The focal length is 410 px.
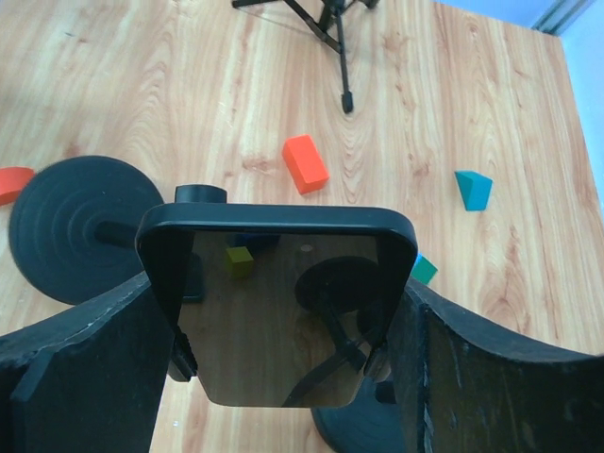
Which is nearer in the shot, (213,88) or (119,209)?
(119,209)

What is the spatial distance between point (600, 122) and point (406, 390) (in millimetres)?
584

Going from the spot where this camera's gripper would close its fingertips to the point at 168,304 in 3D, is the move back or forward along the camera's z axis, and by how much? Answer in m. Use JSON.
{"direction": "back", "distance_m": 0.030}

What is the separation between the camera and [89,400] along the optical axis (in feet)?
0.277

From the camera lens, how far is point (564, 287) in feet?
1.434

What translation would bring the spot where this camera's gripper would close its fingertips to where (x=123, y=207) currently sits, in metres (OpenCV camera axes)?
(-0.133, -0.032, 0.168)

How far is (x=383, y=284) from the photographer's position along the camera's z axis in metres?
0.111

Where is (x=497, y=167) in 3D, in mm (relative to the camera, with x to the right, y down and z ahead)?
(231, -70, 479)

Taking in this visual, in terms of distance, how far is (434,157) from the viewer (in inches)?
18.14

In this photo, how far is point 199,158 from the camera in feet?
1.275

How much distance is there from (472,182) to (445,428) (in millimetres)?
395

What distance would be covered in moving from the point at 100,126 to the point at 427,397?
1.250 feet

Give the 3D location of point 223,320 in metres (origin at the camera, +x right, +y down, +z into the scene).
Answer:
(-0.024, 0.029, 0.124)

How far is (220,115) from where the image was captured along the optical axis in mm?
412

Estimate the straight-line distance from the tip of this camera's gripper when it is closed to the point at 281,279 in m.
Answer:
0.040

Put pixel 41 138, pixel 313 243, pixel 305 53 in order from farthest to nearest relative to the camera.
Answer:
pixel 305 53, pixel 41 138, pixel 313 243

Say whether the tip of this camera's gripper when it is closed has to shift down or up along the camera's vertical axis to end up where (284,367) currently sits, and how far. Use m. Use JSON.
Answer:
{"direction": "down", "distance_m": 0.033}

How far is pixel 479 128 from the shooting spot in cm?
49.5

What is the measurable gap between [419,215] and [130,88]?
321mm

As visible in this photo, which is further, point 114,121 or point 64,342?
point 114,121

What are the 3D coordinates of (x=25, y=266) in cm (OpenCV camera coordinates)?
(-19.6, 2.9, 28.3)

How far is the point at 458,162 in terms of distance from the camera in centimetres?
46.6

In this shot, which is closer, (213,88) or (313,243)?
(313,243)

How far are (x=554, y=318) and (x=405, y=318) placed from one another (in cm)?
39.1

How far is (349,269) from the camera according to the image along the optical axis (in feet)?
0.349

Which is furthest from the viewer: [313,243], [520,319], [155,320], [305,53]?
[305,53]
